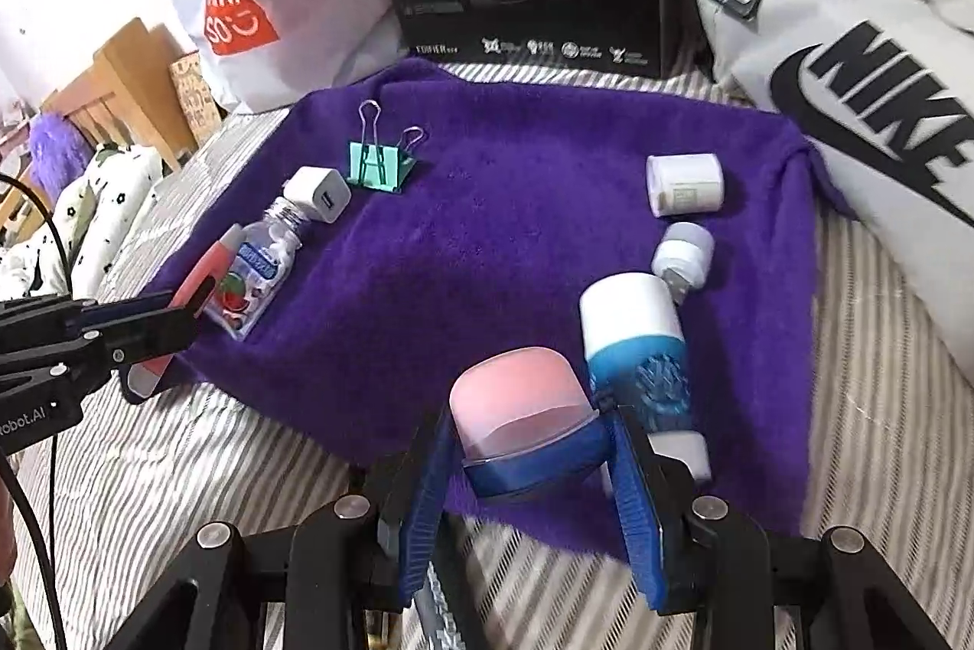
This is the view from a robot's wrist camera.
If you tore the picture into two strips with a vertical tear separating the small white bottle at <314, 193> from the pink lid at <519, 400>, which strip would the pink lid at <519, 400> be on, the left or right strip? right
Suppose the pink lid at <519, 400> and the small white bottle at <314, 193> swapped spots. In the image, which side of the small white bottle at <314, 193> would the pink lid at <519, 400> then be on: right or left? left
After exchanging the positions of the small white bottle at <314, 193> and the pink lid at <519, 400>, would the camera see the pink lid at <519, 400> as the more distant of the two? yes
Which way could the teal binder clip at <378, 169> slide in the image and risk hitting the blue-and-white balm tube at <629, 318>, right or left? right
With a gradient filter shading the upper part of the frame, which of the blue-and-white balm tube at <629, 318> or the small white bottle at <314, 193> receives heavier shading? the small white bottle
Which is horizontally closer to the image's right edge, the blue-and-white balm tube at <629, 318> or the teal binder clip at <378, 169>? the blue-and-white balm tube
